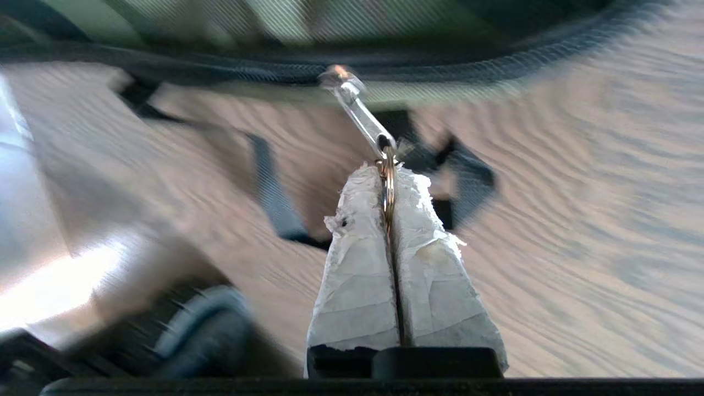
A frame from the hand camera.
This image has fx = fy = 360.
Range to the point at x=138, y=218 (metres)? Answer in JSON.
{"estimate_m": 0.491}
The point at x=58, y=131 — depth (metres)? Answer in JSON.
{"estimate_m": 0.493}
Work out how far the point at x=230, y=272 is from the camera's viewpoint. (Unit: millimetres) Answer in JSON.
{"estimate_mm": 442}
